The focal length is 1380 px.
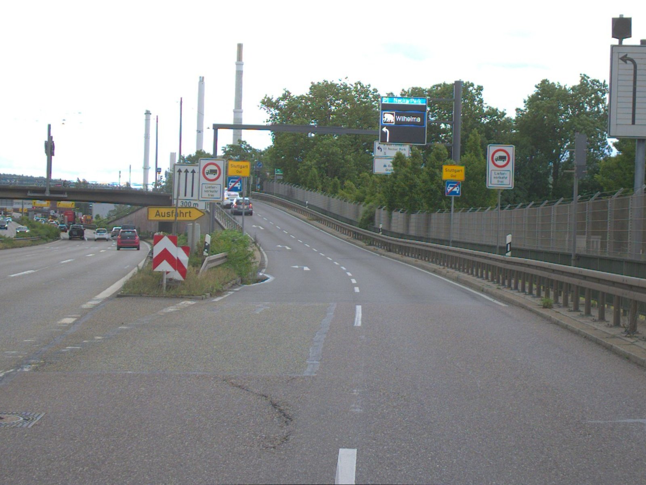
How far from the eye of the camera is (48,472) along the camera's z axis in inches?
335

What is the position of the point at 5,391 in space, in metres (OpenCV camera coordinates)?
(-2.87, 1.33, 12.51)

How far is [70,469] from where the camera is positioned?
339 inches

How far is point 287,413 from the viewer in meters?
11.2

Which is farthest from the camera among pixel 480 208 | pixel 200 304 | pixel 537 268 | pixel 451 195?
pixel 451 195

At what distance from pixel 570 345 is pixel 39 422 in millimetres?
10029

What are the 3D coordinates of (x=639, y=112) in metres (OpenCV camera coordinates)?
(5.79, -2.35, 25.29)

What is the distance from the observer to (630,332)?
20.4m

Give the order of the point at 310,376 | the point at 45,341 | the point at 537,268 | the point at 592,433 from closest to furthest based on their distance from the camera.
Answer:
1. the point at 592,433
2. the point at 310,376
3. the point at 45,341
4. the point at 537,268

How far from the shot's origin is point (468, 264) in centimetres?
5038

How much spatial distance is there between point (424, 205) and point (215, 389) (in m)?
61.7

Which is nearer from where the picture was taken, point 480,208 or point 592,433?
point 592,433

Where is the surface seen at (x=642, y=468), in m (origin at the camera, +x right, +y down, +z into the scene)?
(2.08, 1.46, 9.04)

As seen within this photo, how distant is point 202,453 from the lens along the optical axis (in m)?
9.29

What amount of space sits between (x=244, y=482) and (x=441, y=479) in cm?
121

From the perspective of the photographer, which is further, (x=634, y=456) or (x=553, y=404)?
(x=553, y=404)

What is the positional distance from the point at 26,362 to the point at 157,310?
9.91 metres

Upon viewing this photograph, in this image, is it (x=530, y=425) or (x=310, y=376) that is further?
(x=310, y=376)

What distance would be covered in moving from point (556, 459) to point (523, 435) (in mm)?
1016

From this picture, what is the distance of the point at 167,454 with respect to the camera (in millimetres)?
9173

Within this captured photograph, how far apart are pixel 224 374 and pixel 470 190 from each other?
42.6 meters

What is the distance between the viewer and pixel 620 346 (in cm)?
1804

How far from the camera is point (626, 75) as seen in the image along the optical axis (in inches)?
996
